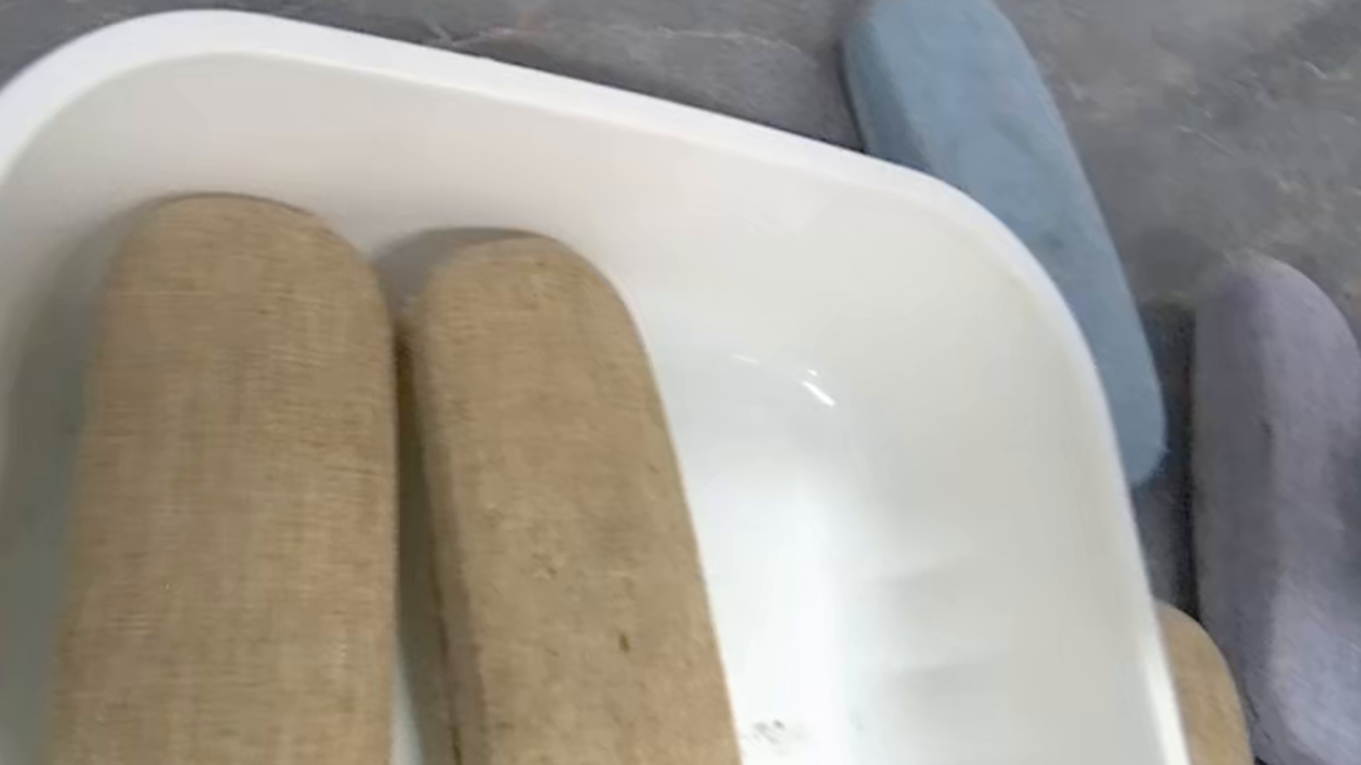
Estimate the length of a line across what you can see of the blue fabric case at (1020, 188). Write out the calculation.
Actual size ≈ 12.9 cm
Edge pixels: (871, 1), (1149, 350)
Size in the image = √((1149 - 871)² + (350 - 1)²) = 446 px
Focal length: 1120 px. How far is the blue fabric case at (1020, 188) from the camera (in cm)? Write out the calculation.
Distance = focal length · actual size / size in the image = 1120 · 12.9 / 446 = 32.4 cm
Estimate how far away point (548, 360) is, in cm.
23.6
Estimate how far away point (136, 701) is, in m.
0.185
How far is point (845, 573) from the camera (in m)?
0.294
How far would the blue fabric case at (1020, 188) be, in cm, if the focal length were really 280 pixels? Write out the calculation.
Distance = focal length · actual size / size in the image = 280 · 12.9 / 446 = 8.1 cm
